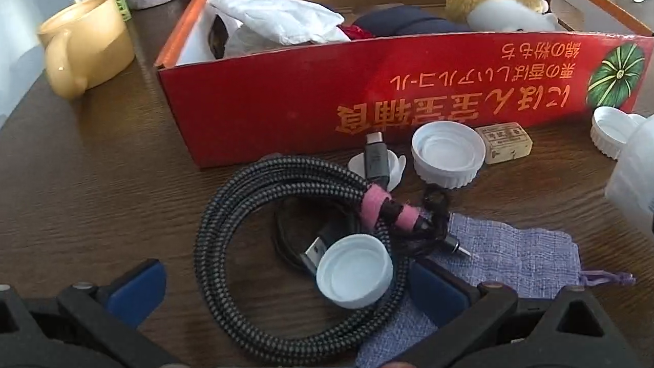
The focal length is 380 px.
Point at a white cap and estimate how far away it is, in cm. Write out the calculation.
Pixel: (354, 273)
Edges: (333, 302), (378, 240)
Size in the image = √((378 − 333)² + (302 − 240)²) = 77 px
True size ≈ 3.0 cm
Depth = focal length × true size / size in the image = 380 × 3.0 / 77 = 14.8 cm
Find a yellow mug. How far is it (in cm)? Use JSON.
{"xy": [86, 39], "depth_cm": 32.1}
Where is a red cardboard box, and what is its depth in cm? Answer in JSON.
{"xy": [306, 99], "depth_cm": 19.4}
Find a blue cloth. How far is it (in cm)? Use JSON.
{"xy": [536, 261], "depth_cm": 14.0}
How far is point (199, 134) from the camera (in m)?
0.21
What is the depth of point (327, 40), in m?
0.22
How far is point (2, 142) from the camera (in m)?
0.32
